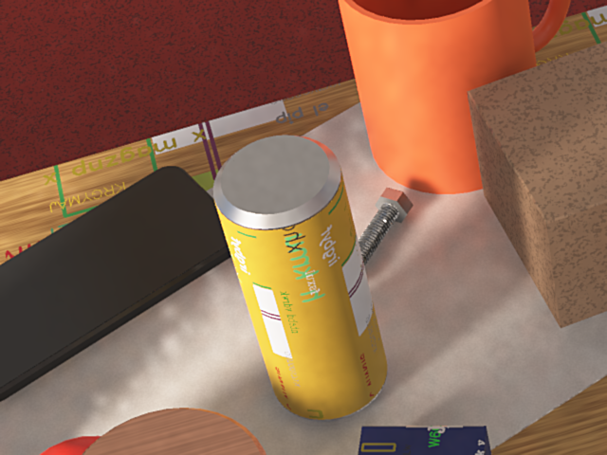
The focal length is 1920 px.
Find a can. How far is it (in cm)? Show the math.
Pixel: (303, 275)
Endpoints: (244, 296), (362, 259)
Size in the image = √((362 - 244)² + (296 - 259)²) = 124 px
Actual size ≈ 5.2 cm
Distance = focal length × actual size / size in the image = 1920 × 5.2 / 124 = 80.5 cm
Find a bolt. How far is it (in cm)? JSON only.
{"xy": [383, 220], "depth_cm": 92.0}
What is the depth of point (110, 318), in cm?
91.3
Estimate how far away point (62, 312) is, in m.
0.921
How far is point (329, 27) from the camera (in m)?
2.158
